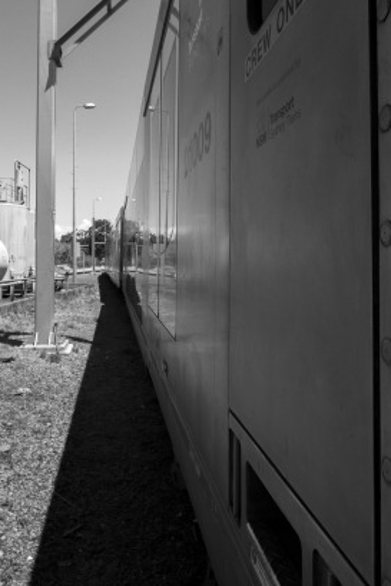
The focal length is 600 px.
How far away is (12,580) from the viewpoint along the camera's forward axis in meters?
2.94

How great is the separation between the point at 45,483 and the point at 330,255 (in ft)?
11.4

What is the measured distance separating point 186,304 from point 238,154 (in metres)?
1.29

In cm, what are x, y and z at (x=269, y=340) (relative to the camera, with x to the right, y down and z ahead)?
(19, 11, 154)

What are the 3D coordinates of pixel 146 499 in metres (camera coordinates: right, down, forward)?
(-0.31, 1.29, 3.91)

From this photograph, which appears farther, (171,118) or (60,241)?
(60,241)

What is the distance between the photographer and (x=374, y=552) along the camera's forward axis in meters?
0.98

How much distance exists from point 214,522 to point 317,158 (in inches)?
64.6

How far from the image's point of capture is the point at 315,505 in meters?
1.23

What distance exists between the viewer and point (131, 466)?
4.50 m

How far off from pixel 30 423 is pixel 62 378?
1995 mm

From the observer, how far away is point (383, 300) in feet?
3.10

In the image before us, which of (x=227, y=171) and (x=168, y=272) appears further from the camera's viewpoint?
(x=168, y=272)

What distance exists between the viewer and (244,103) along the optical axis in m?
1.76

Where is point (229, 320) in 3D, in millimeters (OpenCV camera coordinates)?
(113, 86, 2017)

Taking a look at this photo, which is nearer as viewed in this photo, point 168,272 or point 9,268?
point 168,272

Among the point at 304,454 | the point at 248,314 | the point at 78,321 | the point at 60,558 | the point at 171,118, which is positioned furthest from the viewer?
the point at 78,321

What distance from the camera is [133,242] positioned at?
30.4 ft

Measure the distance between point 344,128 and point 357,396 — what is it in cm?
46

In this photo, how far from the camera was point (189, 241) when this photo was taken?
291 centimetres

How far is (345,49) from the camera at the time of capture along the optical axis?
1.03 meters

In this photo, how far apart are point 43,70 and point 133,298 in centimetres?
396

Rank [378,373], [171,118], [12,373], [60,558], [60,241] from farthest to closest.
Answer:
[60,241] > [12,373] > [171,118] > [60,558] > [378,373]
